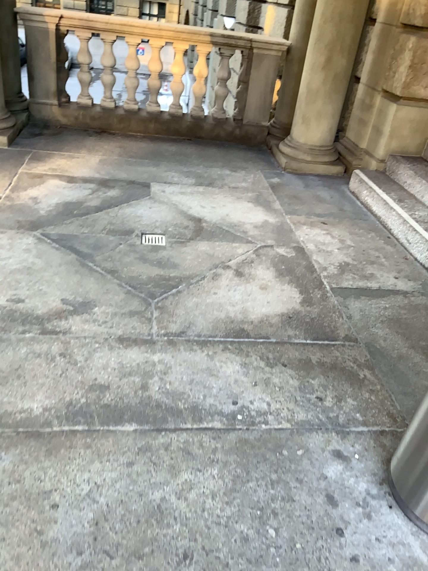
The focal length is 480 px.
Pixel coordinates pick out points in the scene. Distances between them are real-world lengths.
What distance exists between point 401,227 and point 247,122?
222 centimetres

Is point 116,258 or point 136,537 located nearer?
point 136,537

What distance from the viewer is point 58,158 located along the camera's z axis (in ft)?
13.1

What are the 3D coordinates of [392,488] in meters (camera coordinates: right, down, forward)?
(0.58, 0.68, 1.55)

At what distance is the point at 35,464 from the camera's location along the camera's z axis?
1.50 meters

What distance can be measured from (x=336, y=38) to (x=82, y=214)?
258cm

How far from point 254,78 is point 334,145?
1042 mm

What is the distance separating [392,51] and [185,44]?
1.90 m

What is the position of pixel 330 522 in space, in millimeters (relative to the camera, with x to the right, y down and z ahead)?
(358, 744, 1459)

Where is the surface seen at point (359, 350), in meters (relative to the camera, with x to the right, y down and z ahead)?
(0.68, 0.33, 2.21)

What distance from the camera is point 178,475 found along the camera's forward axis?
5.03 ft

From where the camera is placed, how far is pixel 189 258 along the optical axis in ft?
9.10

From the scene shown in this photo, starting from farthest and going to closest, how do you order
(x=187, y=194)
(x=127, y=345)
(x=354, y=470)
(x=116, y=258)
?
(x=187, y=194) > (x=116, y=258) > (x=127, y=345) > (x=354, y=470)

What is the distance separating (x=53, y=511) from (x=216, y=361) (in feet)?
2.87

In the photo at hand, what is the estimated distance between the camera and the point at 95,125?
476 centimetres

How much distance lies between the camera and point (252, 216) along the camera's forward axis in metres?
3.42

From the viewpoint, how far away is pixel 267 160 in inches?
183

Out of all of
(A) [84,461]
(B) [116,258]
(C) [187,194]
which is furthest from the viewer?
(C) [187,194]

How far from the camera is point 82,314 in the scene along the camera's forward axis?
7.17ft

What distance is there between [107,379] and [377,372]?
3.78 ft

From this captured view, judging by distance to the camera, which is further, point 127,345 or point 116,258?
point 116,258

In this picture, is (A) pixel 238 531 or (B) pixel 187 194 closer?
(A) pixel 238 531

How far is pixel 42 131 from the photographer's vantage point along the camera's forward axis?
459 cm
